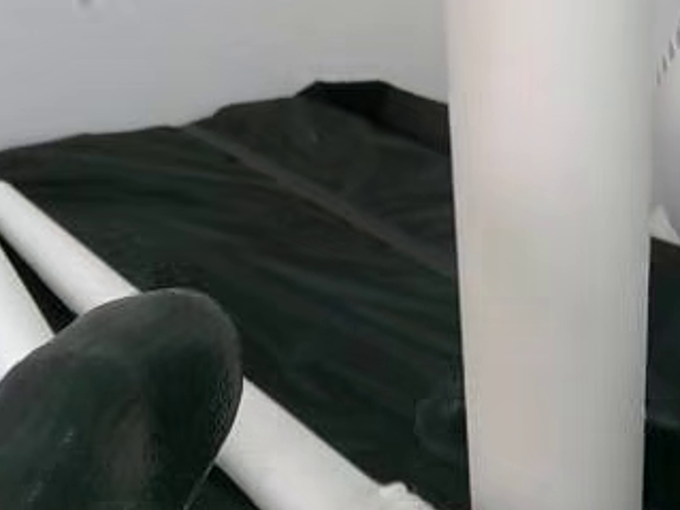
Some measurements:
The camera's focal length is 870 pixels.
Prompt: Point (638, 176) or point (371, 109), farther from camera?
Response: point (371, 109)

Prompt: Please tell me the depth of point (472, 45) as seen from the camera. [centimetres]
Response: 15.8 cm

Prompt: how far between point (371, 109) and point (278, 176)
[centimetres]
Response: 12.7 cm

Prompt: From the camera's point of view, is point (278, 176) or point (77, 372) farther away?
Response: point (278, 176)

